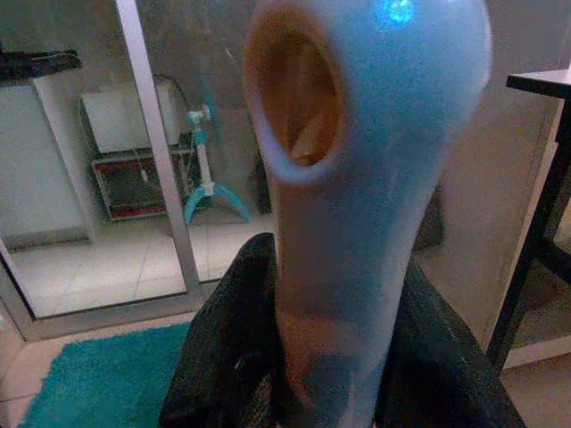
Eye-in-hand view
front-most of point [152, 351], point [359, 403] ... point [359, 403]
point [128, 332] range from camera ... 934 millimetres
sensor-to-point [166, 301] distance ... 957 millimetres
distance from camera to point [442, 310] ... 61 millimetres
point [37, 78] depth ... 1046 millimetres
point [13, 268] depth value ... 871 millimetres
